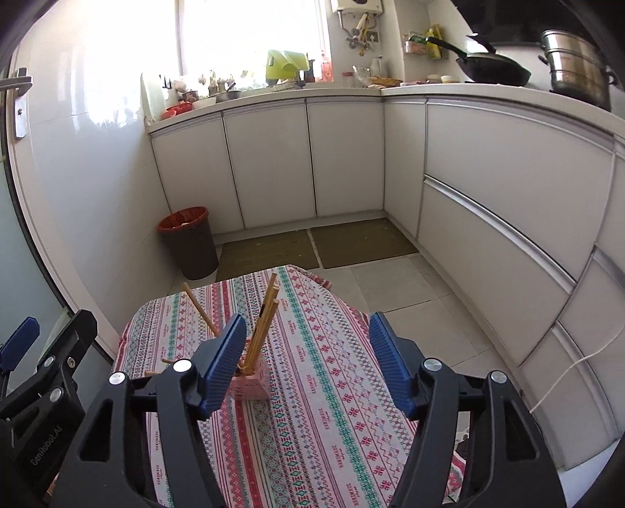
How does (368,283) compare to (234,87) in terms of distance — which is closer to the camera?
(368,283)

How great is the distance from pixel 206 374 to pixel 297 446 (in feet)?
1.089

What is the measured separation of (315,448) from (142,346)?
46.4 centimetres

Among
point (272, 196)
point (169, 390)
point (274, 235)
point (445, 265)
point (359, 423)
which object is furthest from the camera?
point (274, 235)

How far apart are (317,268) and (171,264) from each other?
2.475 feet

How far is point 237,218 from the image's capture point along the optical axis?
4.172 feet

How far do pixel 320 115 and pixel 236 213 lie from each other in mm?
678

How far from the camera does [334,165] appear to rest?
1185 millimetres

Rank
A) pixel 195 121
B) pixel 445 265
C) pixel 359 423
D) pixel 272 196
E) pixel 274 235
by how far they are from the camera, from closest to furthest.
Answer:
pixel 359 423 → pixel 445 265 → pixel 195 121 → pixel 272 196 → pixel 274 235

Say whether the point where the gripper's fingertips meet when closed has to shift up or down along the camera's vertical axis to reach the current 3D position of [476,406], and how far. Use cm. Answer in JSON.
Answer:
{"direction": "down", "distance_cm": 1.7}

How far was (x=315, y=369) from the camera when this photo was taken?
1.351ft

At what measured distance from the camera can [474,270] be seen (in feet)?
2.192

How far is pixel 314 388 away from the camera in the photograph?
37.9cm

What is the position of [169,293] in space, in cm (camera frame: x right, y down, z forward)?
(-68.0, 17.4, 103.3)

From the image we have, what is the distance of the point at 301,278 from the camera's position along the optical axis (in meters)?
0.629

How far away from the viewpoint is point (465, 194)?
2.147 feet

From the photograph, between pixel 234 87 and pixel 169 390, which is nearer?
pixel 169 390

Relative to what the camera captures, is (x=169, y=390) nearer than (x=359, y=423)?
Yes

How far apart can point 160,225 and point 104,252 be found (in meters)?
0.433

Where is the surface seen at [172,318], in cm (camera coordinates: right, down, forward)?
(-35.4, 15.6, 54.2)

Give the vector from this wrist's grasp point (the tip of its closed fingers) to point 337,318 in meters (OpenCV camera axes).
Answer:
(0.062, 0.095, 0.382)

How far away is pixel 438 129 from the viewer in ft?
2.260

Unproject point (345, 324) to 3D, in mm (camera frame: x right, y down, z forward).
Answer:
(79, 141, 493)

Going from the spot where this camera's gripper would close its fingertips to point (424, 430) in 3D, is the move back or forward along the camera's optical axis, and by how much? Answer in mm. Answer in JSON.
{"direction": "back", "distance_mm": 81}

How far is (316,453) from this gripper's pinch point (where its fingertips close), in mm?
301

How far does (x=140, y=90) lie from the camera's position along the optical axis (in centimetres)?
75.0

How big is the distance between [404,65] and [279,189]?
1152 mm
